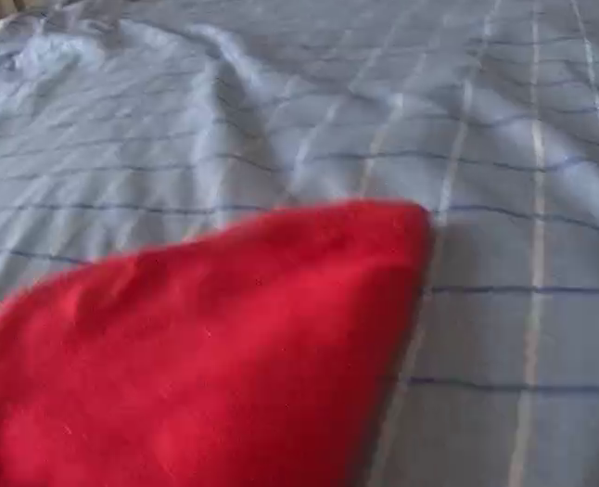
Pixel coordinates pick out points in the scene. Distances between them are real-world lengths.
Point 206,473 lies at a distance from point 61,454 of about 0.063 m.
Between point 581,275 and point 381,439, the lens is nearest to point 381,439.
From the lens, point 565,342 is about 0.204 m away.
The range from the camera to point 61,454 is 0.182 m.
